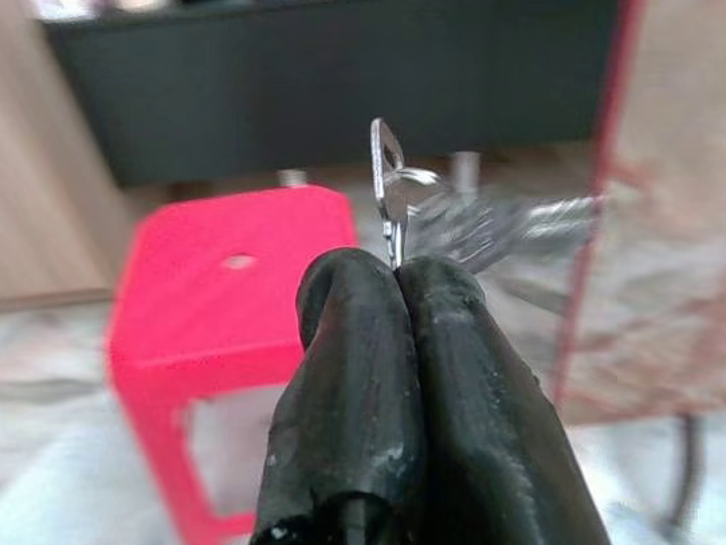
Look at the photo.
* **the spot at (240,90) distance to camera (centimeters):** 96.1
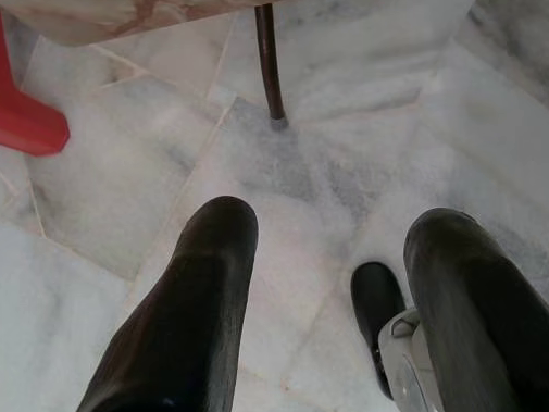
* **the spot at (98,105) distance to camera (centimeters):** 72.3
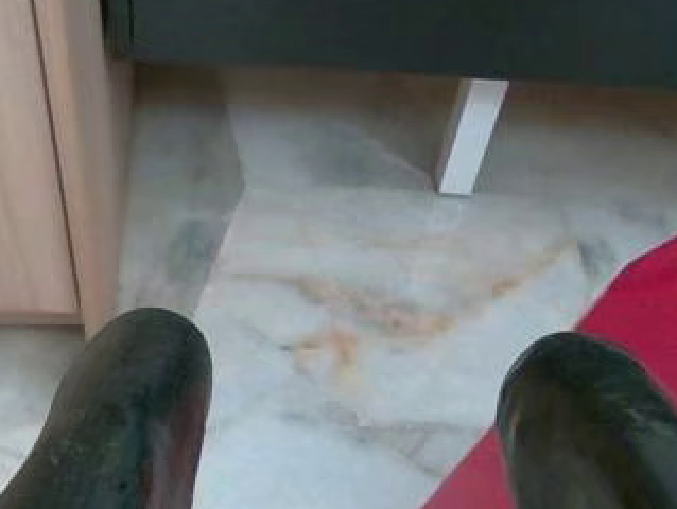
* **the spot at (400,217) distance to camera (centimeters):** 93.0
